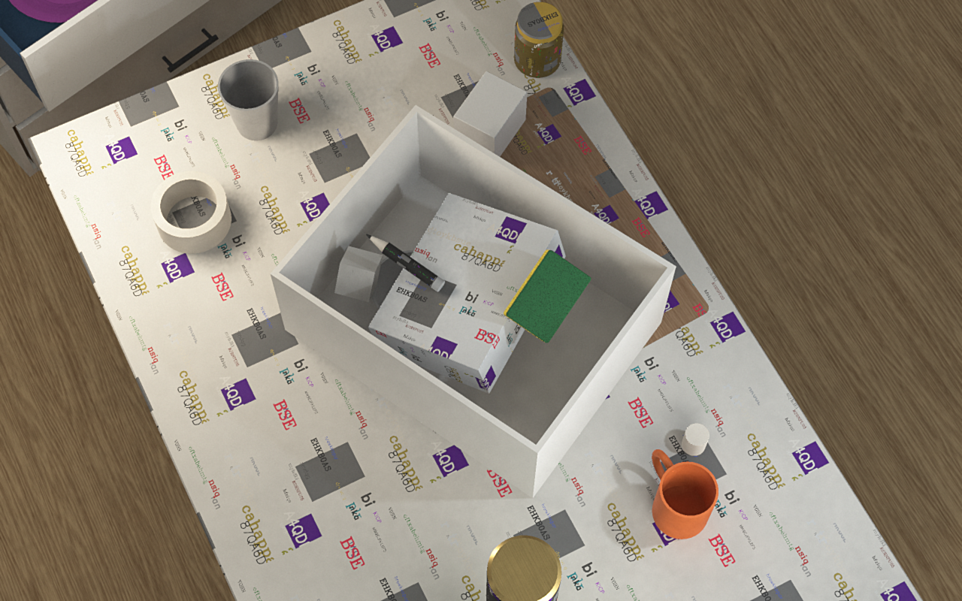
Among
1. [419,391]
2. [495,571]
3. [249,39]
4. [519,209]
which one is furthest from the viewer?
[249,39]

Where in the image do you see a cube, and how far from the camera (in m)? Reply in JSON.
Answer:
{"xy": [358, 273], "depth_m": 2.012}

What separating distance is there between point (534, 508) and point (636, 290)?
1.027ft

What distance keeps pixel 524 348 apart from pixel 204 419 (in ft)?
1.398

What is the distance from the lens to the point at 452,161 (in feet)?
6.814

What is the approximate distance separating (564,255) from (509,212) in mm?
108

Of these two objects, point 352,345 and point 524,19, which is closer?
point 352,345

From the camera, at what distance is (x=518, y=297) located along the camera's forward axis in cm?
191.4

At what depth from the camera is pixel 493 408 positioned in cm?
203.2

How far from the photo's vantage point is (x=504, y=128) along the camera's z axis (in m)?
2.143

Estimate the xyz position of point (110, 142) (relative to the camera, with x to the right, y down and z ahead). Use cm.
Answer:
(-52.1, -22.2, 220.1)

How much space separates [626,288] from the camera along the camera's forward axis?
2051 mm

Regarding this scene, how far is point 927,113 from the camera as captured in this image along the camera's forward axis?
3022mm

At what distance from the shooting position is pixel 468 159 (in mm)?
2042

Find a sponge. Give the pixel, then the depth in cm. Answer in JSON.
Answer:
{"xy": [547, 296], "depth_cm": 191.9}

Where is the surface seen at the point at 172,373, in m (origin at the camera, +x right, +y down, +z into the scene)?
(-0.404, 0.096, 2.053)

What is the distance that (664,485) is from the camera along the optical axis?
1.955m

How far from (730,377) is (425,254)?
431mm

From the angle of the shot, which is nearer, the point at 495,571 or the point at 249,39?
the point at 495,571
